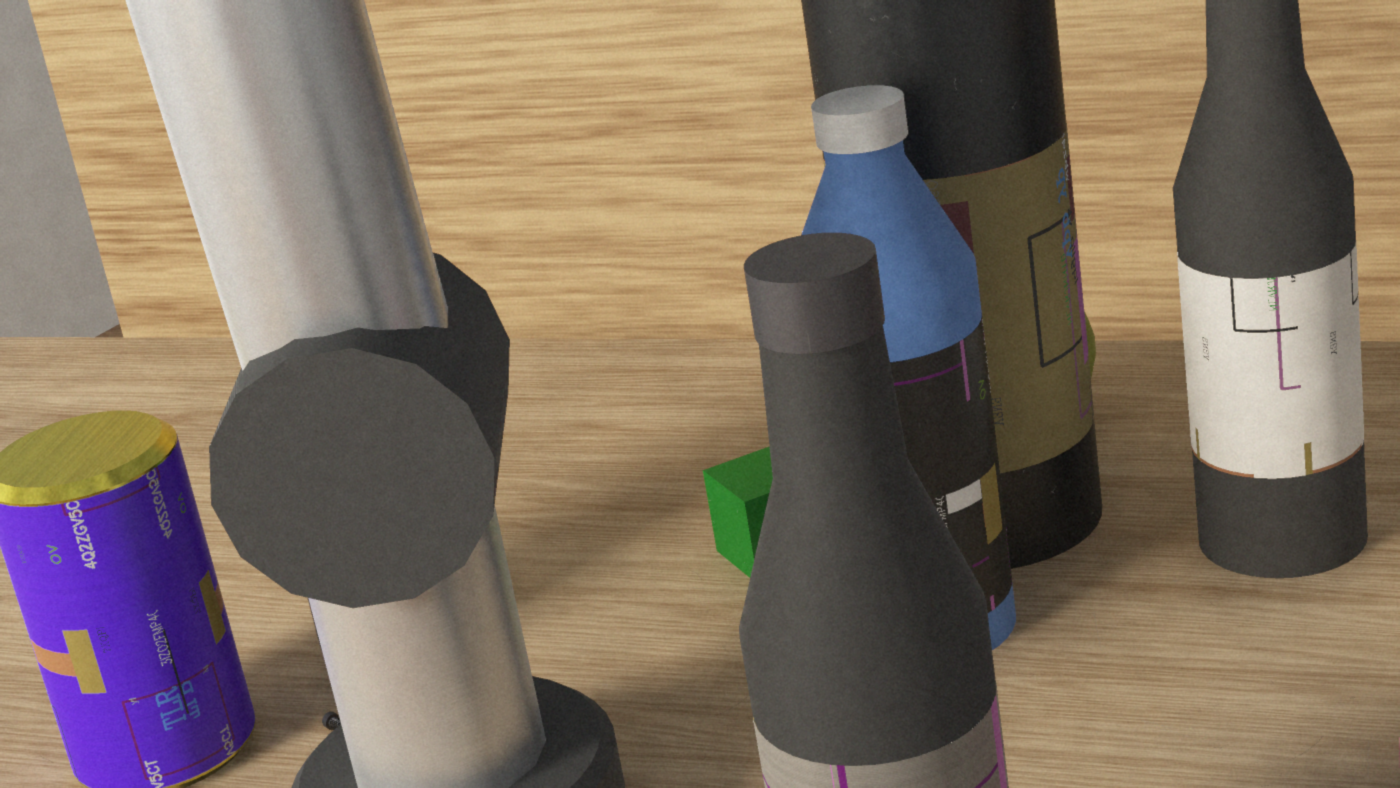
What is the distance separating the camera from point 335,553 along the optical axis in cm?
62.4

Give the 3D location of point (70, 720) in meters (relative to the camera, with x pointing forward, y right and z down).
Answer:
(0.765, -0.216, 0.112)

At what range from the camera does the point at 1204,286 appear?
757 millimetres

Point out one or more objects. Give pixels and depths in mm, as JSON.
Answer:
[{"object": "bottle", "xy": [854, 554], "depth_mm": 508}]

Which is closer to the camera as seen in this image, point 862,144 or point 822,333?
point 822,333

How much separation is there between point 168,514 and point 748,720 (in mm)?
207

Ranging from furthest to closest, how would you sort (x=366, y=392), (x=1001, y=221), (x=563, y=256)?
(x=563, y=256) > (x=1001, y=221) > (x=366, y=392)

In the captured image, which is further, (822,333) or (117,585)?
(117,585)

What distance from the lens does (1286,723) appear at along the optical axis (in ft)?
2.323

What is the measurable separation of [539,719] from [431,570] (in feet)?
0.297

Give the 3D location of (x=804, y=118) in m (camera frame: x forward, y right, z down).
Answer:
(1.230, 0.058, -0.152)

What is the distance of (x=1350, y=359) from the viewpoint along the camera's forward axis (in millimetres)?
765

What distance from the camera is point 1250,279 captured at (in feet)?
2.442

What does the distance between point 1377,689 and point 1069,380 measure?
0.526ft

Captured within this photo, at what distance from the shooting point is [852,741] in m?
0.517

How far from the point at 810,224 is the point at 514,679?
0.178 meters

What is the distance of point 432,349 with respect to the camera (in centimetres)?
61.8

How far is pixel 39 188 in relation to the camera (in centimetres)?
341.3
